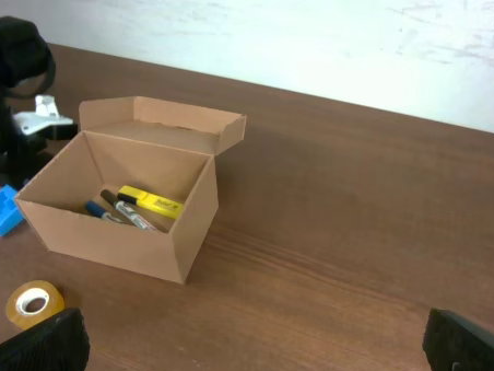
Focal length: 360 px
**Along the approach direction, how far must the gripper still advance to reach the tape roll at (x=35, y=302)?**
The tape roll at (x=35, y=302) lies ahead of the gripper tips, along the gripper axis, by 25.1 cm.

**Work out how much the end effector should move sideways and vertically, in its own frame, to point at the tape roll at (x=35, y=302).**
To center the tape roll at (x=35, y=302) on the tool axis, the gripper moves 26.5 cm to the left and 21.5 cm down.

